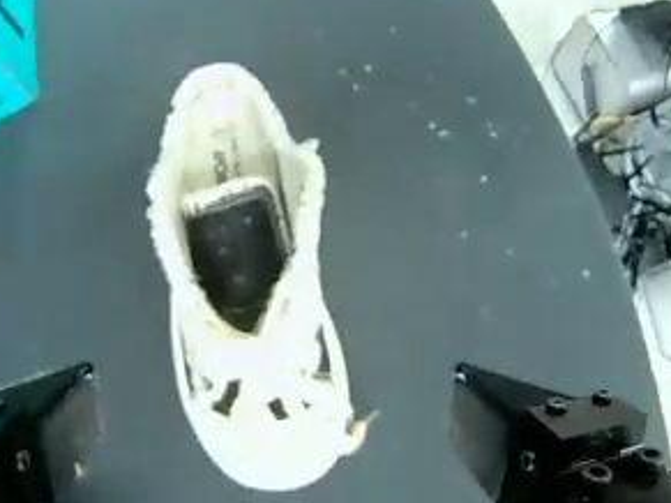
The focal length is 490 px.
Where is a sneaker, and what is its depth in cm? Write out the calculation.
Pixel: (236, 190)
Edge pixels: (172, 292), (317, 265)
Size in pixels = √((317 - 172)² + (292 - 265)²) = 147 px
Actual size ≈ 7.1 cm
Distance from the camera = focal length · actual size / size in pixels = 490 · 7.1 / 147 = 23.7 cm
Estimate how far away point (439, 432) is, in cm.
27.5
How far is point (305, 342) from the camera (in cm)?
23.1
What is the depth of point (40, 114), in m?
0.376
